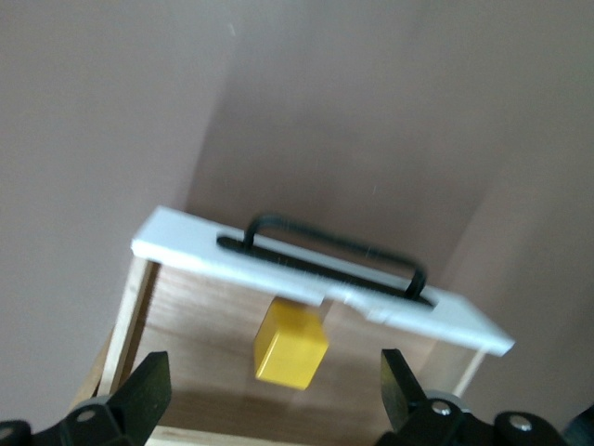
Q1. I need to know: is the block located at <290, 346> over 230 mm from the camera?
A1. Yep.

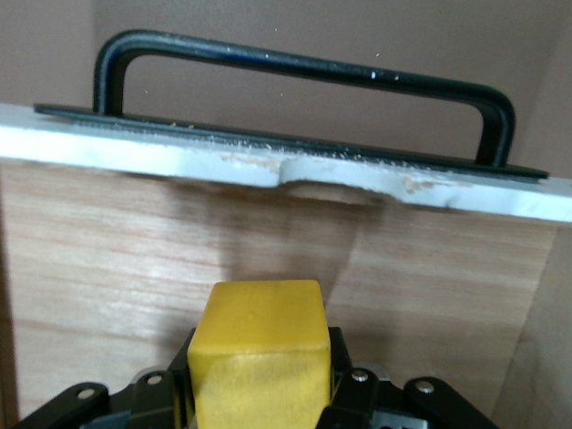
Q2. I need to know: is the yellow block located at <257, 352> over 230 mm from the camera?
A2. Nope.

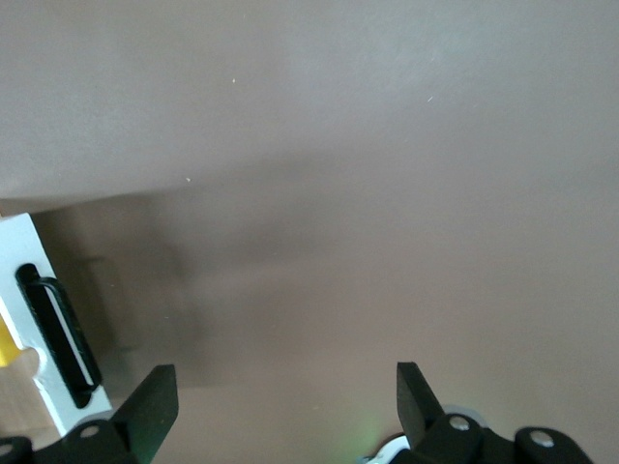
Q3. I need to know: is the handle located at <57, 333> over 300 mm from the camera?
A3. Yep.

